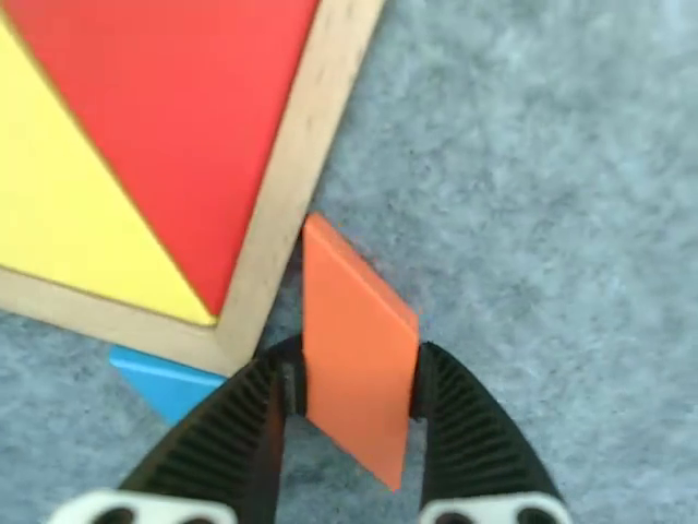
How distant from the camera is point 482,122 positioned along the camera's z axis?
0.094 m

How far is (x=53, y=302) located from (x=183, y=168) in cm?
4.6

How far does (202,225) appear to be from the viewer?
0.100 metres

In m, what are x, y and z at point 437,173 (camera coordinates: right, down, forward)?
(0.015, -0.018, 0.098)

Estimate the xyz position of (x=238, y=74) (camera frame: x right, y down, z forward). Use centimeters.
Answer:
(-2.1, -3.2, 8.5)

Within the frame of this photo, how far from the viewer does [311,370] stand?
110mm

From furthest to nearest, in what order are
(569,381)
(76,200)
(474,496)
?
(569,381), (76,200), (474,496)

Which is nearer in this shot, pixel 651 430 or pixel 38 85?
pixel 38 85

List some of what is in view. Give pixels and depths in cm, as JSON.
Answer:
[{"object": "blue triangle", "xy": [164, 380], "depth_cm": 11.6}]

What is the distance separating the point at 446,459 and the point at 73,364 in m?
0.097

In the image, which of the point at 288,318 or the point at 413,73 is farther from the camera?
the point at 288,318

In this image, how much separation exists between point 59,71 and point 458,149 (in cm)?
7.4

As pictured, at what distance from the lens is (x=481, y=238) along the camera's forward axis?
10.5 centimetres

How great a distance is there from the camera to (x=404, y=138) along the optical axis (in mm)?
96

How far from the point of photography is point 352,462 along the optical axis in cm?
13.9

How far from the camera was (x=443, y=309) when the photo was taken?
0.371 ft

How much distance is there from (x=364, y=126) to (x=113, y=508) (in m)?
0.075

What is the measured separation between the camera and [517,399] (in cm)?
12.5
